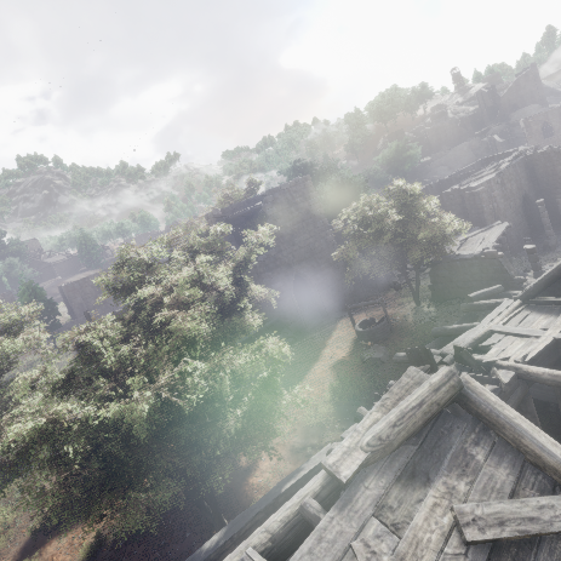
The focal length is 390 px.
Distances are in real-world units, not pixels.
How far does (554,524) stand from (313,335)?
2055cm

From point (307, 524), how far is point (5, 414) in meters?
12.4

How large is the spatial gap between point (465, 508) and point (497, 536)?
38cm

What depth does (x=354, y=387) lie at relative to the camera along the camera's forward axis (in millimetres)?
17064

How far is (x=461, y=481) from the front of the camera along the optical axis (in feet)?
16.5

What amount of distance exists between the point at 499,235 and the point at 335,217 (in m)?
19.2

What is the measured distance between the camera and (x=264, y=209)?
82.3 ft

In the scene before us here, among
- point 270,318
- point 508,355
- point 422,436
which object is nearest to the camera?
point 422,436

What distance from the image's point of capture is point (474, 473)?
16.7 ft

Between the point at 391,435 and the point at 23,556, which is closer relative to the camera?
the point at 391,435

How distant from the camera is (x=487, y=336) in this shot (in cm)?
1304

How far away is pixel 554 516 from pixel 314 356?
1665cm

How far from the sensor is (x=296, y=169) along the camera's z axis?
5144 centimetres

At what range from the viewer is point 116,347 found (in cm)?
1165

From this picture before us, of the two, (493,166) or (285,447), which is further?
(493,166)

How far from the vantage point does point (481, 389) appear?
19.0 feet

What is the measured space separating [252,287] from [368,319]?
7067 millimetres

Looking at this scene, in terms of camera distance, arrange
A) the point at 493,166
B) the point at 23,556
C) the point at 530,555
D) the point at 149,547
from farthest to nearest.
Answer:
1. the point at 493,166
2. the point at 23,556
3. the point at 149,547
4. the point at 530,555

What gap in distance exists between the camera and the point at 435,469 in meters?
5.19

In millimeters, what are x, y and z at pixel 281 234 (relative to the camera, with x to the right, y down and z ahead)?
(208, -3161, 25777)

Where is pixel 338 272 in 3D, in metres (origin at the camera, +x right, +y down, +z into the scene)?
(4.38, -0.71, 28.09)

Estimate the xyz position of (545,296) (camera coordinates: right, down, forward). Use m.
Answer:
(9.90, 0.58, 13.56)

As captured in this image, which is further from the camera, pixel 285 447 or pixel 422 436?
pixel 285 447
